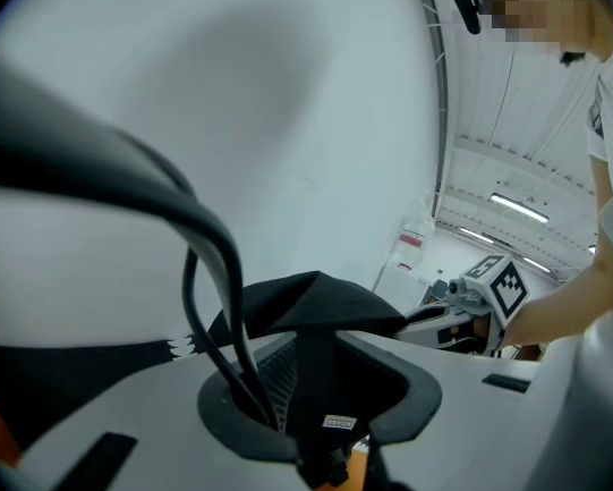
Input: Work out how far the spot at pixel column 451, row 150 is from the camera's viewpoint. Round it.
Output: Its depth is about 6 feet.
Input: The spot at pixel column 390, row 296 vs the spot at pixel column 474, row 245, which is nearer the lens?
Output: The spot at pixel column 390, row 296 is nearer.
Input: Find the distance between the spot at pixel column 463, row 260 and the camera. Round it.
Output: Maybe 14 feet.
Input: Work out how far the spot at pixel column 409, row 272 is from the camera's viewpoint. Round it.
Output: Roughly 4 feet from the viewpoint.
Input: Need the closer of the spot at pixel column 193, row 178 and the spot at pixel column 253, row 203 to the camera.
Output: The spot at pixel column 193, row 178 is nearer.
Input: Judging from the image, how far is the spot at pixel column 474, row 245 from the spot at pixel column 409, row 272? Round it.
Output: 18 feet
